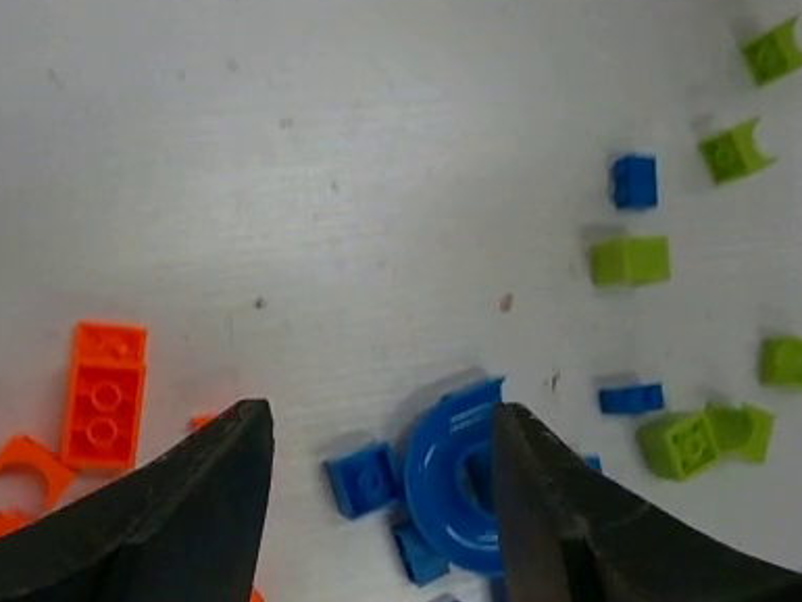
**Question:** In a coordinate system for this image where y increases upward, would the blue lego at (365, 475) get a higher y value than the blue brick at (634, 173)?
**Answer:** No.

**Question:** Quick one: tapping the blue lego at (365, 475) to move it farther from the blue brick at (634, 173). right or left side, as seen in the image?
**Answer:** Right.

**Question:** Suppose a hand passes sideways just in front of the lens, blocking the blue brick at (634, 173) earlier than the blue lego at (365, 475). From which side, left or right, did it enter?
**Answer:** Right.

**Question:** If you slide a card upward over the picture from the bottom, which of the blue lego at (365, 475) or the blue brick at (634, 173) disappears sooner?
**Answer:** The blue lego.

